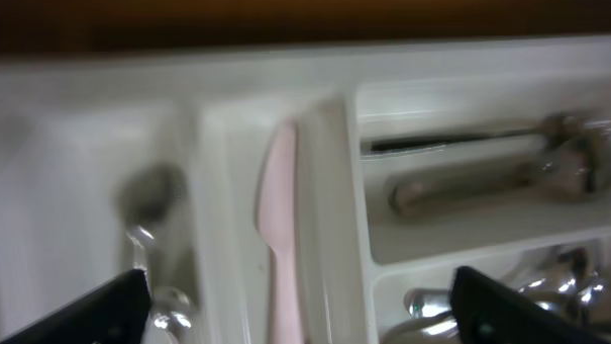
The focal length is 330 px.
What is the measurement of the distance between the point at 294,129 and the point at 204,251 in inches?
3.77

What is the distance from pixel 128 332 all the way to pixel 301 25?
0.197 meters

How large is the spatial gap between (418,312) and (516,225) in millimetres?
87

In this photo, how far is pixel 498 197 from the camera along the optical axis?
0.761ft

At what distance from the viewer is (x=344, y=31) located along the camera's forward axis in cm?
22.2

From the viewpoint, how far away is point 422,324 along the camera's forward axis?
9.04 inches

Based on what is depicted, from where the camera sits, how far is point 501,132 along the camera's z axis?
0.770 feet

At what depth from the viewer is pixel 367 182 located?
0.220 meters

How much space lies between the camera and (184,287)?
0.203m

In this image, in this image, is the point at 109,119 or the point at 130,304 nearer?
the point at 130,304

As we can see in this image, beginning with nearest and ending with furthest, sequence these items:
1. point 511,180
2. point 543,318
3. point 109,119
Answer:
point 543,318, point 109,119, point 511,180

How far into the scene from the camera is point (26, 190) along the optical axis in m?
0.152

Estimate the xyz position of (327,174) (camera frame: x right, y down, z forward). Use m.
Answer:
(0.013, 0.001, 0.192)

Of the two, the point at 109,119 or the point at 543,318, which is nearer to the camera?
the point at 543,318

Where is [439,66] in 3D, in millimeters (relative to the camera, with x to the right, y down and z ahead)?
(74, -58, 180)

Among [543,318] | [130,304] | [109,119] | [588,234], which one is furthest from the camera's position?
[588,234]

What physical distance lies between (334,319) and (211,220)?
9.9cm

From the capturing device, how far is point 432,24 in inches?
9.13

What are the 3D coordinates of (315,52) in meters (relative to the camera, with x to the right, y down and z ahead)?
(0.005, -0.062, 0.169)

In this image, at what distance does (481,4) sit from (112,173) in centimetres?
27.8

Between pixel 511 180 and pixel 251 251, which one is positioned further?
pixel 511 180

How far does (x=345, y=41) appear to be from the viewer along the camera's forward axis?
8.72 inches

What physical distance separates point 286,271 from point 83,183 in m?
0.135
